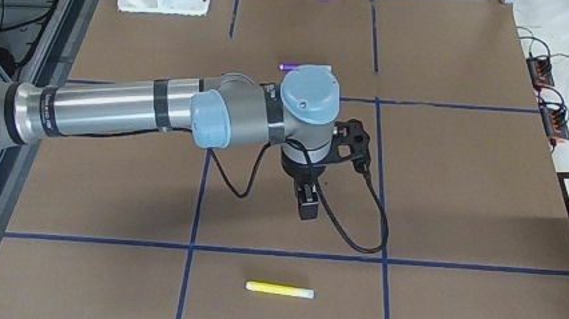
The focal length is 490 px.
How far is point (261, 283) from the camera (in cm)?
97.5
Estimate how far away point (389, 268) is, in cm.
100.0
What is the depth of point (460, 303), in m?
0.960
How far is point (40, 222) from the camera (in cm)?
105.6
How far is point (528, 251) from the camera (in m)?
1.020
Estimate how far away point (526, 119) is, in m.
1.210
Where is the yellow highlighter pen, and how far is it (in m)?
(259, 287), 0.971 m
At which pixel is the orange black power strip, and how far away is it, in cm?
(554, 116), 129.0 cm
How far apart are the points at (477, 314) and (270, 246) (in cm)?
42.2
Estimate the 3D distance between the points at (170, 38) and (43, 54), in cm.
125.1
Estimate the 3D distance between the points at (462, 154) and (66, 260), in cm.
90.0
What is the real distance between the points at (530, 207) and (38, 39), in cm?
219.1
